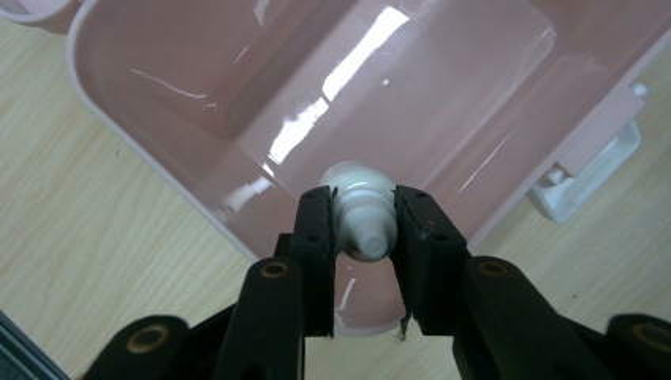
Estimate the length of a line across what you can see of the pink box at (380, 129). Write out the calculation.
Actual span ≈ 16.7 cm
Endpoints: (116, 129), (617, 129)
Apparent span = 617 − 116 = 501 px
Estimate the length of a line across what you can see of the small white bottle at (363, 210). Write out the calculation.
Actual span ≈ 1.7 cm
Endpoints: (338, 218), (393, 202)
Apparent span = √((393 − 338)² + (218 − 202)²) = 57 px
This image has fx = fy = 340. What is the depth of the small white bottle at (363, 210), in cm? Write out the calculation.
Distance = focal length × actual span / apparent span = 340 × 1.7 / 57 = 10.1 cm
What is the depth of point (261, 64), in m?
0.243
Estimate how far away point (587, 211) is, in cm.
23.2
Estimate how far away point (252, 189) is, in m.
0.198
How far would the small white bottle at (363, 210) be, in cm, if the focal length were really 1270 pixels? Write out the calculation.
Distance = focal length × actual span / apparent span = 1270 × 1.7 / 57 = 37.9 cm
